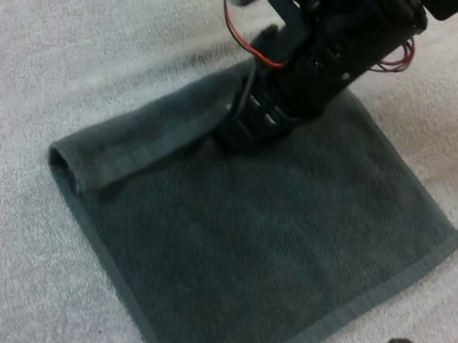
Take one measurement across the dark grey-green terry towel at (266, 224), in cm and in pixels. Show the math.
True size ≈ 23.3 cm
Edges: (186, 87), (330, 334)
Size in pixels = √((330 - 186)² + (334 - 87)²) = 286 px
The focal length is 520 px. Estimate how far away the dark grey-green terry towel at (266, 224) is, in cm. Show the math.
Depth = focal length · true size / size in pixels = 520 · 23.3 / 286 = 42.4 cm
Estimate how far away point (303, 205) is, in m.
0.434
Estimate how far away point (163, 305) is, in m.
0.367
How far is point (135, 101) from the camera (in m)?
0.425
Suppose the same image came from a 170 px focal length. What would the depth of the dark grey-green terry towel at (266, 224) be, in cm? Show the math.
Depth = focal length · true size / size in pixels = 170 · 23.3 / 286 = 13.8 cm
